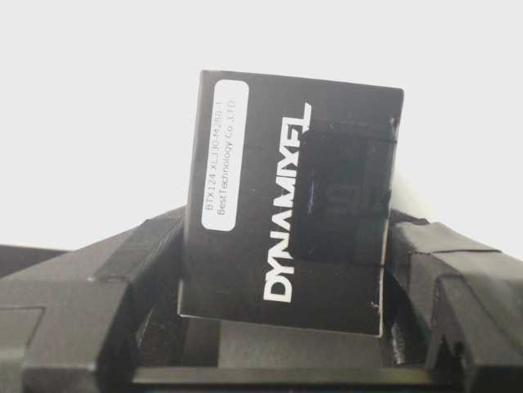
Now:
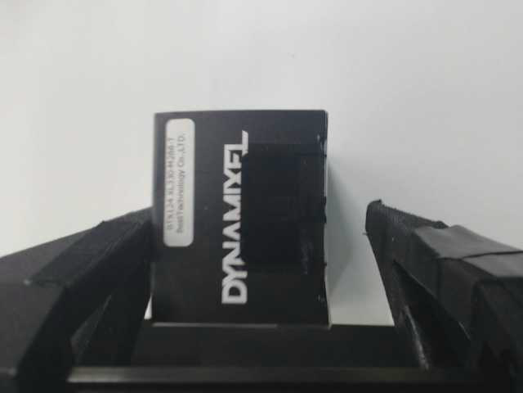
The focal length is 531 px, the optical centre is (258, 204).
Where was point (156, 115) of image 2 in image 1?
[203, 72]
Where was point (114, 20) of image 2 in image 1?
out of view
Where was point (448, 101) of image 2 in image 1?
out of view
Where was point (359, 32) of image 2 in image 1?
out of view
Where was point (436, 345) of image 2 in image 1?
on the gripper
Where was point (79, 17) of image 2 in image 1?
out of view
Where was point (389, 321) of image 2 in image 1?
hidden
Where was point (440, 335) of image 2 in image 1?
on the gripper
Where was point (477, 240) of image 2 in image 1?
on the gripper
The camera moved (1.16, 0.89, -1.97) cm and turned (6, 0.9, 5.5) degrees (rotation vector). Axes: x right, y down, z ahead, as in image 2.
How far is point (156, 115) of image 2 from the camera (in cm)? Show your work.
Same point in image 1: (203, 72)
Lens distortion: small
With the camera's turn undone = (203, 72) rotated by (-6, -0.9, -5.5) degrees = (186, 136)
Parallax in x = 186 - 156 = 30 px
Pixels from centre = 186 - 258 = -72 px
Depth = (focal length * move right - pixels from centre * move ahead) / parallax = (531 * 1.16 - (-72) * (-1.97)) / 30 = (615.96 - 141.84) / 30 = 474.12 / 30 = 15.8 cm
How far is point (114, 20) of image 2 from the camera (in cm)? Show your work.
Same point in image 1: out of view, so can't triangulate
Depth ≈ 21.4 cm
